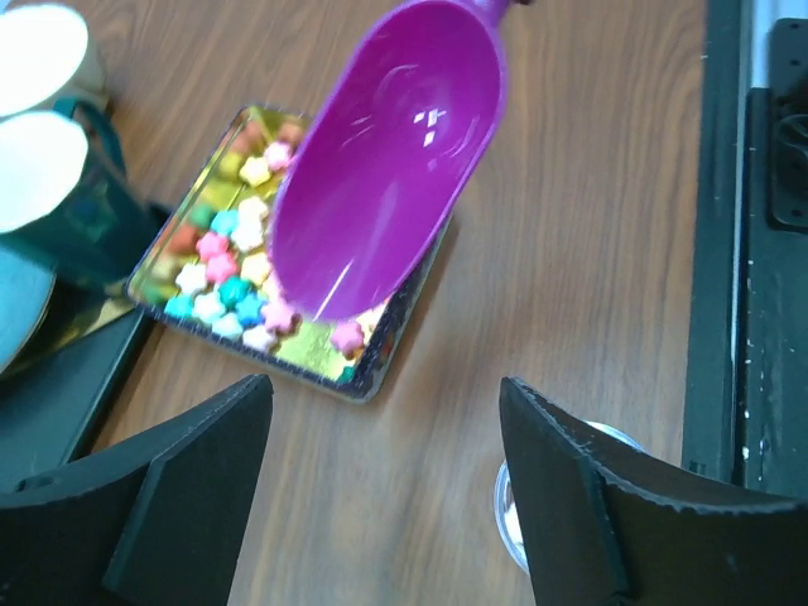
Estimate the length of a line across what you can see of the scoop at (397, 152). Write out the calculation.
Physical size ~ 5.9 cm
Edges: (322, 111), (462, 187)
Size in the image = sqrt((462 - 322)**2 + (187 - 111)**2) = 159 px
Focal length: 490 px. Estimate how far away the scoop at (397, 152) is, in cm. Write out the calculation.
Depth = focal length * physical size / size in the image = 490 * 5.9 / 159 = 18.2 cm
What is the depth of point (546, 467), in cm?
10.2
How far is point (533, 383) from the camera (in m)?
0.32
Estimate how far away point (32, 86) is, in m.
0.38
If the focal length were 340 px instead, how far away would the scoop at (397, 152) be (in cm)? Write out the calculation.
Depth = focal length * physical size / size in the image = 340 * 5.9 / 159 = 12.6 cm
